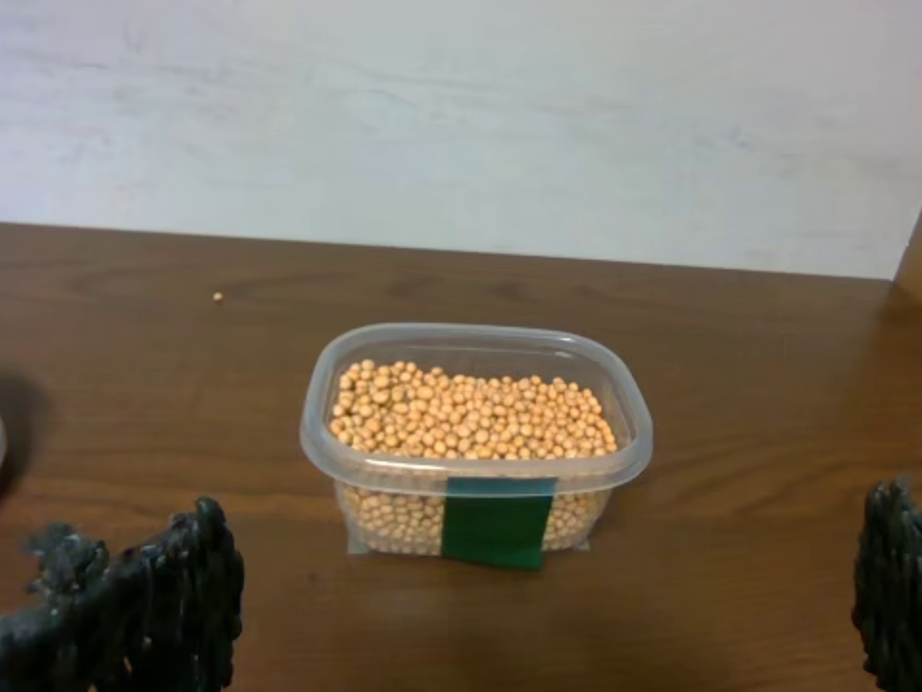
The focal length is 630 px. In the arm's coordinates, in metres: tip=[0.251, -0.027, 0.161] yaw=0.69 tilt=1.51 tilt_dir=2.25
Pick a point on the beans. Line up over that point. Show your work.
Beans: pixel (473, 408)
Spot straight below the gripper: below the picture
Error right in the picture ≈ -0.019 m
Error up in the picture ≈ 0.195 m
Picture right, in the arm's axes = (cos(yaw), sin(yaw)) = (cos(0.69), sin(0.69)) = (0.771, 0.637)
Picture up, in the arm's axes = (-sin(yaw), cos(yaw)) = (-0.637, 0.771)
Move = error right × picture right + error up × picture up = -0.019 × (0.771, 0.637) + 0.195 × (-0.637, 0.771) = (-0.139, 0.138) m
New position = tip + move = (0.251, -0.027) + (-0.139, 0.138) = (0.112, 0.111) m
Length of the move = √((-0.139)² + 0.138²) = 0.196 m
Lined up before moving (within 0.02 m)? 0.196 ≥ 0.02, so no
